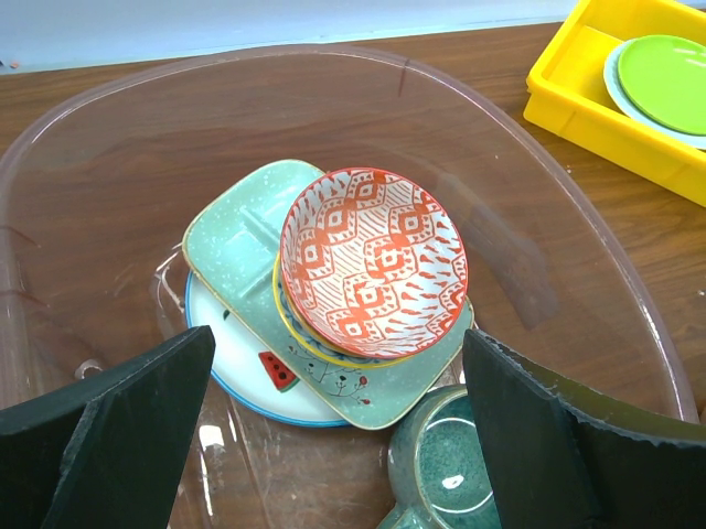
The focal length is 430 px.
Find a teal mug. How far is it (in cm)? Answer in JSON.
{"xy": [439, 482], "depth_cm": 32.7}
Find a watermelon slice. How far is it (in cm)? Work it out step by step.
Pixel: (282, 377)
Edge pixels: (258, 354), (291, 387)
Size in the image = √((291 − 258)² + (387 − 354)²) = 47 px
Actual size ≈ 3.4 cm
Distance from the camera = focal length × actual size ÷ size in the image = 430 × 3.4 ÷ 47 = 31.1 cm
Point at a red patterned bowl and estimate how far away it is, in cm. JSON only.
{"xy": [376, 269], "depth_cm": 29.8}
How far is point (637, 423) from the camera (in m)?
0.071
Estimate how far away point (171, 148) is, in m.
0.335
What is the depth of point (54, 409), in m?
0.078
